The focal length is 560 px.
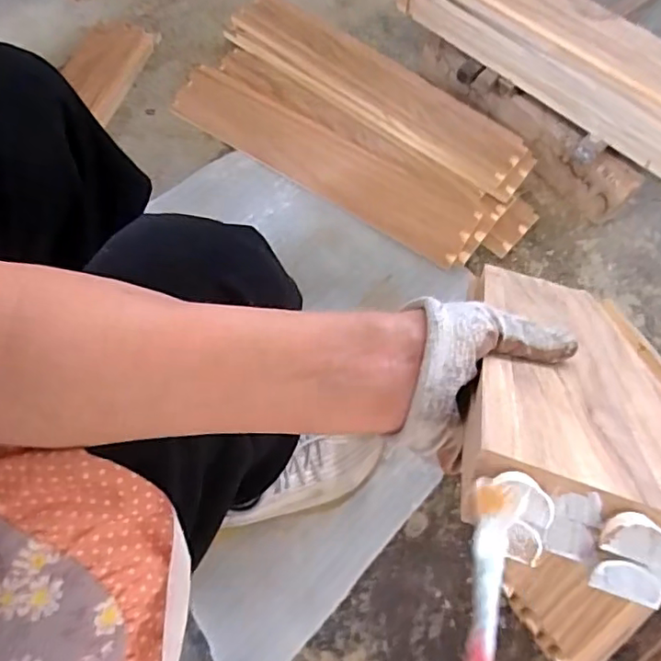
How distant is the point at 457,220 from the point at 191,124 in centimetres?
46.1

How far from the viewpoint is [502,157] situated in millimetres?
844

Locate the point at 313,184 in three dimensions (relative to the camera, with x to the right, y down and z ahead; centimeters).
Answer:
(-2.8, -23.4, 86.8)

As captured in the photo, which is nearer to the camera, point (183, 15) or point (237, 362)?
point (237, 362)

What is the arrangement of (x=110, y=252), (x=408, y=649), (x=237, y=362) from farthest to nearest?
(x=408, y=649)
(x=110, y=252)
(x=237, y=362)

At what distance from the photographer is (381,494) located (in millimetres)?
736

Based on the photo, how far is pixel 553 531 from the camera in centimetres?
21.7

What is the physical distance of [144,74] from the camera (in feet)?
3.088

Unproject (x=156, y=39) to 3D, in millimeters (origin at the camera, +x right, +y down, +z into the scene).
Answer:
(-314, -527, 964)

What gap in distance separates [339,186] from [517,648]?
0.639 meters

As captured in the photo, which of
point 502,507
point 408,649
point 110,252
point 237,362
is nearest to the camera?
point 502,507

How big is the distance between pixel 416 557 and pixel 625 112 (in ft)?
2.048

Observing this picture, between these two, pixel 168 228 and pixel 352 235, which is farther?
pixel 352 235

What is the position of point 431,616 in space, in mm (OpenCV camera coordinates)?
(118, 326, 704)

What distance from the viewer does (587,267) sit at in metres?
0.869

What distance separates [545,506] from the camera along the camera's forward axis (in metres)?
0.202

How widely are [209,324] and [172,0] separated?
3.301ft

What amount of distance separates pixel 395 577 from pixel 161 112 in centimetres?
77.9

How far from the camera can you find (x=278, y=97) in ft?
2.937

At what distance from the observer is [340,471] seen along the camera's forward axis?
2.323 ft

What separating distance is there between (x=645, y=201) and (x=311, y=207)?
0.545 metres

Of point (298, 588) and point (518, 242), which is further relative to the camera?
point (518, 242)

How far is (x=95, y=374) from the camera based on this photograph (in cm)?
25.5
